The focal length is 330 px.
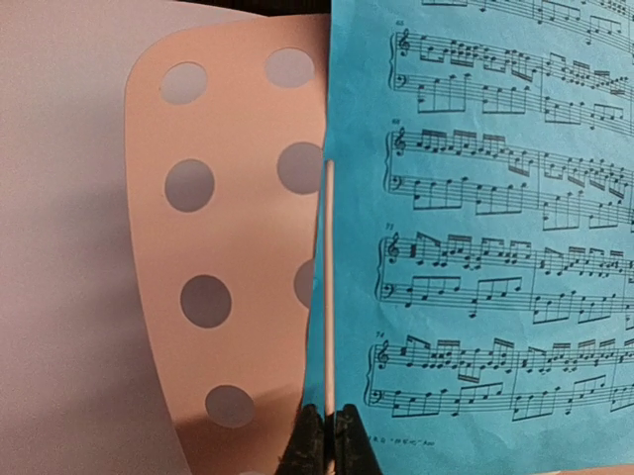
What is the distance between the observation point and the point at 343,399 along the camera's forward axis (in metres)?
0.116

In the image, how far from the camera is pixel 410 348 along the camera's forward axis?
0.420 ft

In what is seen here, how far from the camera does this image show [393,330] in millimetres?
129

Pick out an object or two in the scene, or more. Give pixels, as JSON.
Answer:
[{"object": "desk", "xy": [247, 247]}, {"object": "blue page", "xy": [475, 247]}]

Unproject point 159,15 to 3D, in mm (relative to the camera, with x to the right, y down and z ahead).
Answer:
(-219, -308, 331)

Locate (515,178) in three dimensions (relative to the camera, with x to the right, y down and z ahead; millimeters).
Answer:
(77, -28, 118)

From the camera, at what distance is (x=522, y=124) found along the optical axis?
0.379 ft

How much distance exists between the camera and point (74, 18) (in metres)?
0.254

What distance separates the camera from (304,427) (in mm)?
77

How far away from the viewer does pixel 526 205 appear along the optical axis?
118 mm

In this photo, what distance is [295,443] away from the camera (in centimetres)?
7.0
